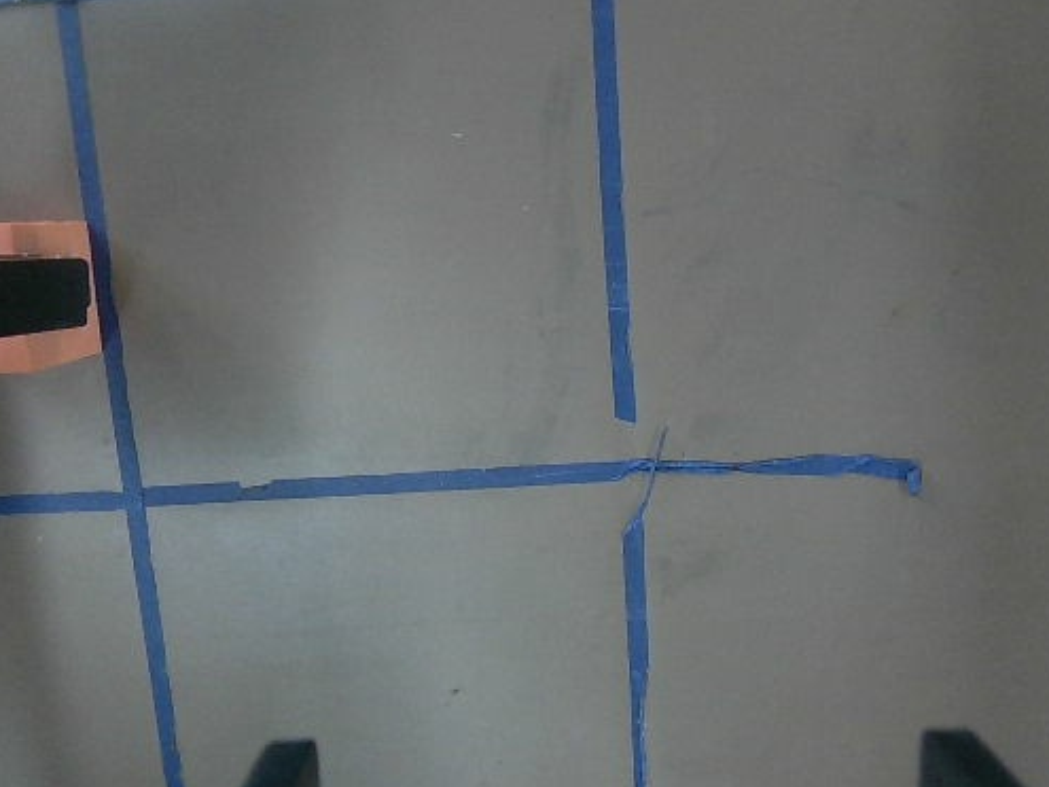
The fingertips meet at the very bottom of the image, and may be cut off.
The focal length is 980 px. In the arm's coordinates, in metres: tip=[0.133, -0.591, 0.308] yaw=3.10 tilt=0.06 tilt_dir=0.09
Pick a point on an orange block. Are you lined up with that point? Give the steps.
Orange block: pixel (30, 353)
Spot straight below the gripper: (610, 452)
Offset right in the image: about -0.242 m
Offset up in the image: about 0.056 m
Image right, in the arm's axes = (cos(yaw), sin(yaw)) = (cos(3.10), sin(3.10)) = (-0.999, 0.042)
Image up, in the arm's axes = (-sin(yaw), cos(yaw)) = (-0.042, -0.999)
Move = offset right * image right + offset up * image up = -0.242 * (-0.999, 0.042) + 0.056 * (-0.042, -0.999) = (0.239, -0.066) m
New position = tip + move = (0.133, -0.591) + (0.239, -0.066) = (0.372, -0.657) m
Length of the move = sqrt(0.239^2 + (-0.066)^2) = 0.248 m
Lined up (within 0.02 m)? 0.248 >= 0.02, so no
